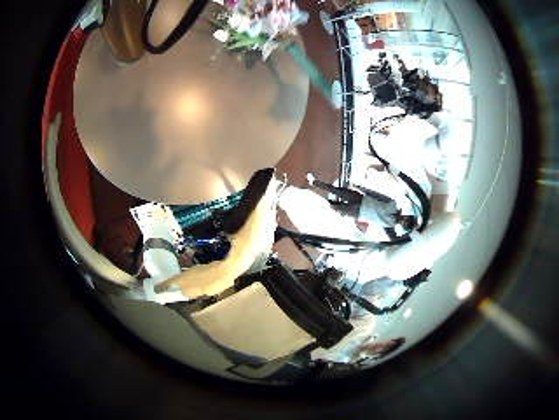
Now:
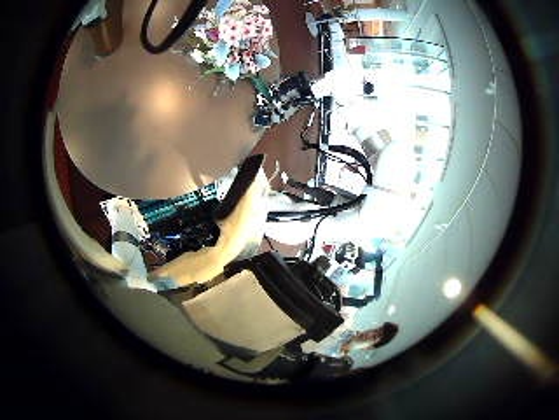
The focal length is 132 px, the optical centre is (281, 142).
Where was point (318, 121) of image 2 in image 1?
[342, 120]
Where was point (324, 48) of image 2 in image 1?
[341, 45]
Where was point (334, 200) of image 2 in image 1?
[360, 200]
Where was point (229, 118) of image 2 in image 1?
[265, 121]
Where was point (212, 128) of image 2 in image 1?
[249, 132]
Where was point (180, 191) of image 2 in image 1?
[218, 195]
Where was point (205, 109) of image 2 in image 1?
[241, 113]
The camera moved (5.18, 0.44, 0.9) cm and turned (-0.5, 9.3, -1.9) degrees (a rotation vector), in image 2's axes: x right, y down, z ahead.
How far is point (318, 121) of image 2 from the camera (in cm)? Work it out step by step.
Match in image 1: (342, 120)
Lens distortion: small
Without the rotation = (342, 120) rotated by (0.5, -9.3, 1.9) degrees = (318, 122)
Disparity in y = 122 - 121 = 1 px, too small to triangulate
Depth by eye ≈ 322.8 cm
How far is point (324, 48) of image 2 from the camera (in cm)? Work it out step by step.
Match in image 1: (341, 45)
Lens distortion: too large to triangulate
Depth by eye ≈ 270.4 cm
